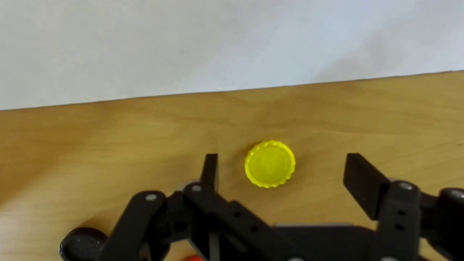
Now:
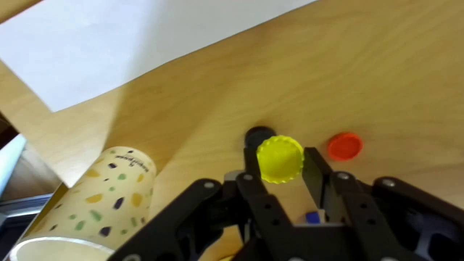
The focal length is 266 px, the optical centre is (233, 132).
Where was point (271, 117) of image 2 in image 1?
[107, 218]
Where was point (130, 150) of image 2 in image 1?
out of view
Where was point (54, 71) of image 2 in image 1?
out of view
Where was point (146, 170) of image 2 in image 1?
out of view
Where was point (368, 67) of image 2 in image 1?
[231, 184]
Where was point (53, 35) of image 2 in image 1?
out of view
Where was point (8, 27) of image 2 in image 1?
out of view
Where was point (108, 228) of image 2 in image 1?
out of view
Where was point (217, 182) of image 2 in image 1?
on the gripper
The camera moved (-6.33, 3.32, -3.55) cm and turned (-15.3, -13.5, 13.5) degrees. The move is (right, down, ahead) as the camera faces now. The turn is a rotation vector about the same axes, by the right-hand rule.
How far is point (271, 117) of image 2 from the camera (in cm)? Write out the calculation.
Same point in image 1: (107, 218)
Lens distortion: small
Without the rotation = (107, 218) rotated by (15.3, 13.5, -13.5) degrees = (194, 158)
Shift in x = 194 - 271 = -77 px
Pixels from centre = 194 - 233 = -39 px
Depth = (focal length · move right - pixels from centre · move ahead) / shift = (266 · (-6.33) - (-39) · (-3.55)) / (-77) = (-1683.78 - 138.45) / (-77) = -1822.23 / (-77) = 23.7 cm
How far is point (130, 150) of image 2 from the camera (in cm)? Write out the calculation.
Same point in image 1: out of view, so can't triangulate
Depth ≈ 26.5 cm
